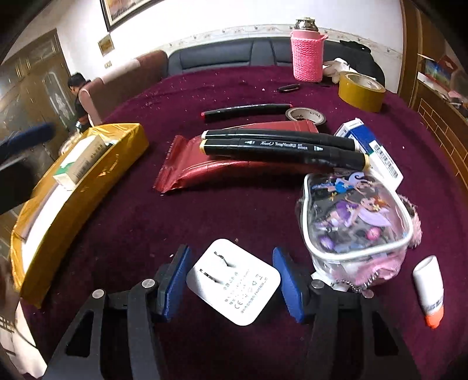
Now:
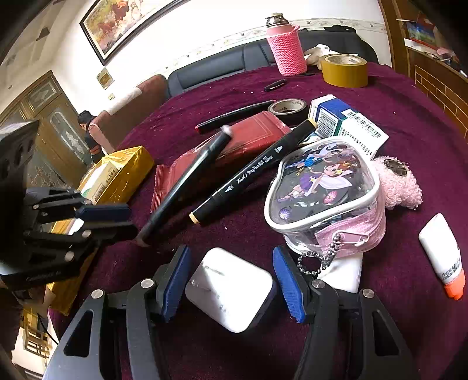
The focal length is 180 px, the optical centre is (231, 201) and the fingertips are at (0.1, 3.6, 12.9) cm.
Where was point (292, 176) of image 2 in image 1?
[325, 200]
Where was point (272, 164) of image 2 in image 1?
[292, 174]
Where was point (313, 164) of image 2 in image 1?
[347, 191]
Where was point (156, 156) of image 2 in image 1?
[152, 138]
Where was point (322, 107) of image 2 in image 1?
[352, 133]
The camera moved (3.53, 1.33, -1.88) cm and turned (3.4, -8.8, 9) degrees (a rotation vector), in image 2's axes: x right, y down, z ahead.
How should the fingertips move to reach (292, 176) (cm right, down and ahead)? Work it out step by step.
In image 1: (325, 200)
Lens distortion: too large to triangulate
Estimated depth: about 11.7 cm
Right of the camera: about 4.2 cm
Down from the camera: about -1.7 cm
Offset = (right, down, depth) - fingertips = (4.2, -1.7, 11.7) - (0.1, 3.6, 12.9) = (4.1, -5.3, -1.2) cm
Between the fingers? no
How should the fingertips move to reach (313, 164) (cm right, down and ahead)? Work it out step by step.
In image 1: (347, 191)
Lens distortion: too large to triangulate
Estimated depth: about 11.2 cm
Right of the camera: about 5.7 cm
Down from the camera: about -2.6 cm
Offset = (right, down, depth) - fingertips = (5.7, -2.6, 11.2) - (0.1, 3.6, 12.9) = (5.6, -6.2, -1.7) cm
Between the fingers? no
